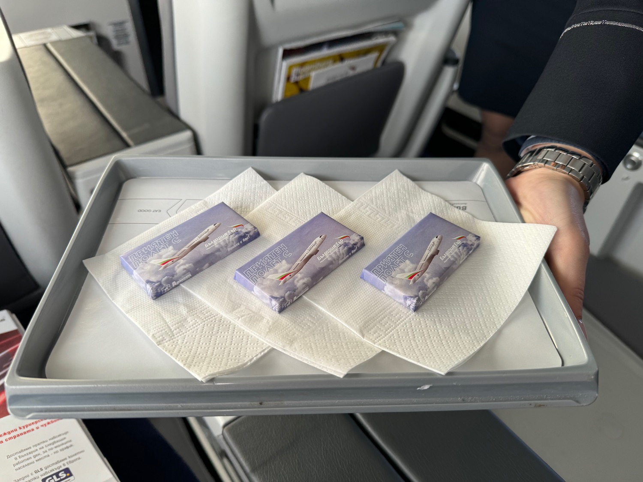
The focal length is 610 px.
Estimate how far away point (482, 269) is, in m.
0.392
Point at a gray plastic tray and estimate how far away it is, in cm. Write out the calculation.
Pixel: (285, 385)
Endpoints: (33, 318), (577, 327)
Size in pixels = sqrt((577 - 33)^2 + (327 - 318)^2) = 544 px
Actual size: about 29.4 cm
Distance = focal length * actual size / size in pixels = 610 * 29.4 / 544 = 33.0 cm
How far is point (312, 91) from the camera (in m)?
0.588
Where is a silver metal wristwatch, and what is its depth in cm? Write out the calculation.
Pixel: (564, 166)
Endpoints: (523, 155), (602, 178)
Size in pixels = sqrt((602 - 523)^2 + (178 - 155)^2) = 82 px
Actual size: about 6.6 cm
Distance = focal length * actual size / size in pixels = 610 * 6.6 / 82 = 49.1 cm
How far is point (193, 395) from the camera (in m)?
0.317
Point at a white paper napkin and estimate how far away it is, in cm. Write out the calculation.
Pixel: (452, 300)
Endpoints: (309, 290), (531, 279)
Size in pixels = sqrt((531 - 309)^2 + (290 - 279)^2) = 222 px
Actual size: about 13.7 cm
Distance = focal length * actual size / size in pixels = 610 * 13.7 / 222 = 37.6 cm
